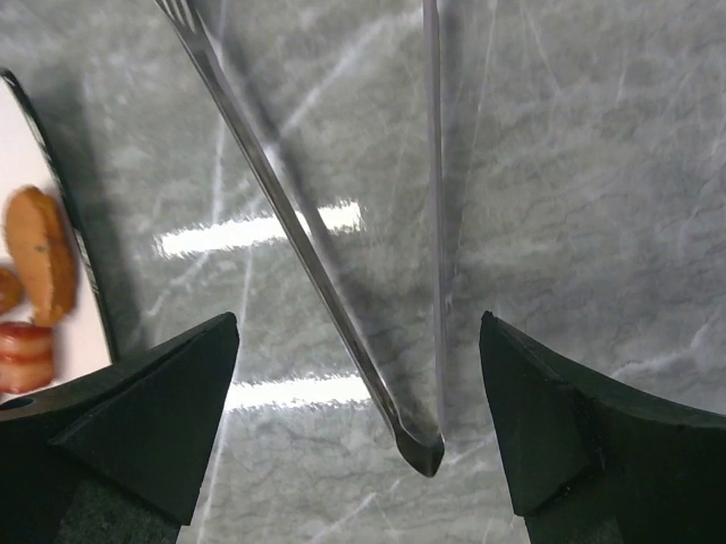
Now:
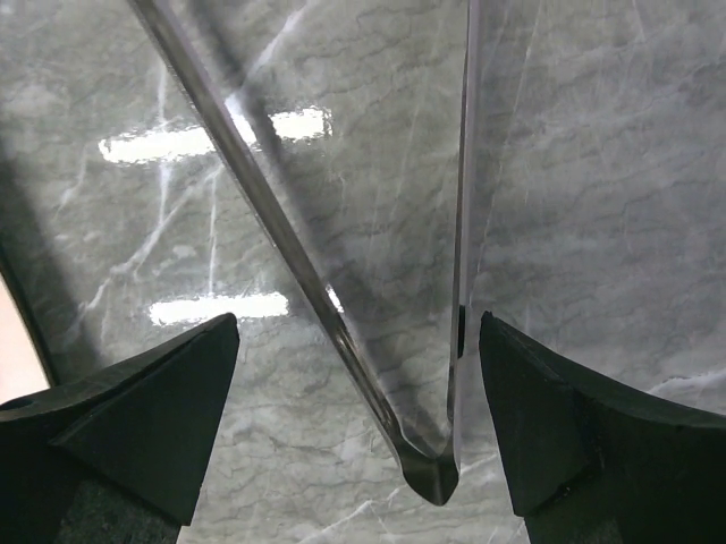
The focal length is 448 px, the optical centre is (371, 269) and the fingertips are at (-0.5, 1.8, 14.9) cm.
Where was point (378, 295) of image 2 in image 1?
[377, 296]
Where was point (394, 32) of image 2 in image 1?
[383, 98]
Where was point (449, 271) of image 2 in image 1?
[432, 273]
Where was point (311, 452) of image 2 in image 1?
[322, 444]
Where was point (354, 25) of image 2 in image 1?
[355, 95]
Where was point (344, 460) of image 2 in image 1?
[350, 451]
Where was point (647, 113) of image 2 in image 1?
[571, 146]
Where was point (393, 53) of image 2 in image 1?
[383, 113]
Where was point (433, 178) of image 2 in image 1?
[416, 201]
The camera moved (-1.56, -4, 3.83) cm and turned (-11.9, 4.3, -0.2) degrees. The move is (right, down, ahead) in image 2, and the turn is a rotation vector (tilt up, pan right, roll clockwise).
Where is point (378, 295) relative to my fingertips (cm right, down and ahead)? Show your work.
Match in image 1: (377, 296)
Lens distortion: small
With the camera's turn undone = (377, 296) rotated by (11.9, -4.3, 0.2) degrees = (343, 202)
Parallax in y = 202 - 295 = -93 px
Pixels from centre = 202 - 269 = -67 px
Depth = (focal length * move down - pixels from centre * move ahead) / parallax = (448 * (-4) - (-67) * 3.83) / (-93) = (-1792 - (-256.61)) / (-93) = -1535.39 / (-93) = 16.5 cm
Right of the camera = (x - centre x) * depth / focal length = (378 - 371) * 16.5 / 448 = 0.3 cm
Down from the camera = (y - centre y) * depth / focal length = (295 - 269) * 16.5 / 448 = 1.0 cm
From the fingertips = (right, down, depth) - fingertips = (0.3, 1.0, 16.5) - (-0.5, 1.8, 14.9) = (0.8, -0.8, 1.6) cm
Between the fingers? no
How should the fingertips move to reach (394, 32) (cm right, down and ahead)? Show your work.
Match in image 1: (383, 98)
Lens distortion: small
With the camera's turn undone = (383, 98) rotated by (11.9, -4.3, 0.2) degrees = (350, -20)
Parallax in y = -20 - 32 = -52 px
Pixels from centre = -20 - 269 = -289 px
Depth = (focal length * move down - pixels from centre * move ahead) / parallax = (448 * (-4) - (-289) * 3.83) / (-52) = (-1792 - (-1106.87)) / (-52) = -685.13 / (-52) = 13.2 cm
Right of the camera = (x - centre x) * depth / focal length = (394 - 371) * 13.2 / 448 = 0.7 cm
Down from the camera = (y - centre y) * depth / focal length = (32 - 269) * 13.2 / 448 = -7.0 cm
From the fingertips = (right, down, depth) - fingertips = (0.7, -7.0, 13.2) - (-0.5, 1.8, 14.9) = (1.2, -8.8, -1.7) cm
Between the fingers? no
